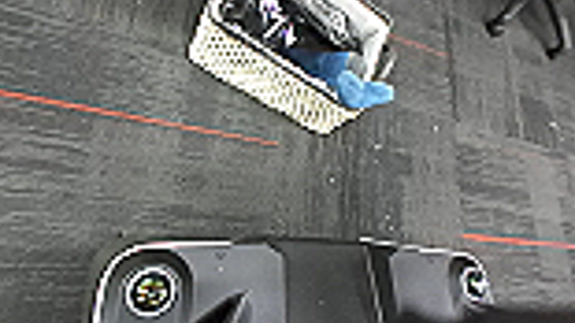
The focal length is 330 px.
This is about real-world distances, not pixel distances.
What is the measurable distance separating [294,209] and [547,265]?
0.99 m

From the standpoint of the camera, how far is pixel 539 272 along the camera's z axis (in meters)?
1.11

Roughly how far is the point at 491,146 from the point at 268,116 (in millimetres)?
839

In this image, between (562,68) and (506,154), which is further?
(562,68)

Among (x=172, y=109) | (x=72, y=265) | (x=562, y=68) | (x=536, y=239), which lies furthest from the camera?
(x=562, y=68)

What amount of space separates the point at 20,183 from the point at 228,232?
15.00 inches

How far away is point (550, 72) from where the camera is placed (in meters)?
1.47

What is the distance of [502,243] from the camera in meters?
1.07

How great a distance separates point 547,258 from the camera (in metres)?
1.15

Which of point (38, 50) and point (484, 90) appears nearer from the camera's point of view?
point (38, 50)

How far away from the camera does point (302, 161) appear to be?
835 mm

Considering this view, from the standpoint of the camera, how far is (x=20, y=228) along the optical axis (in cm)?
56.8

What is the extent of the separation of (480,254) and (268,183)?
72.6 cm

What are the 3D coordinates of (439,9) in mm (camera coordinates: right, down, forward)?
(561, -561, 1224)

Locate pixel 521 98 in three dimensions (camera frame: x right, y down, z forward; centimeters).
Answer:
(93.5, -25.2, 131.5)

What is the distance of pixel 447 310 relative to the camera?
572 millimetres

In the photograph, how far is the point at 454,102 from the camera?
1.14 metres

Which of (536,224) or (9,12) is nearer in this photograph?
(9,12)

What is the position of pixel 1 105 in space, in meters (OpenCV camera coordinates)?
(-0.511, -0.099, 0.601)

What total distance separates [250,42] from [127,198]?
15.11 inches

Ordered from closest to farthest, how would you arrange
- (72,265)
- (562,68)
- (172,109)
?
(72,265) → (172,109) → (562,68)

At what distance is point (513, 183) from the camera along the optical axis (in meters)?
1.17

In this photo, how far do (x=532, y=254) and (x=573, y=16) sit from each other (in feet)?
4.49
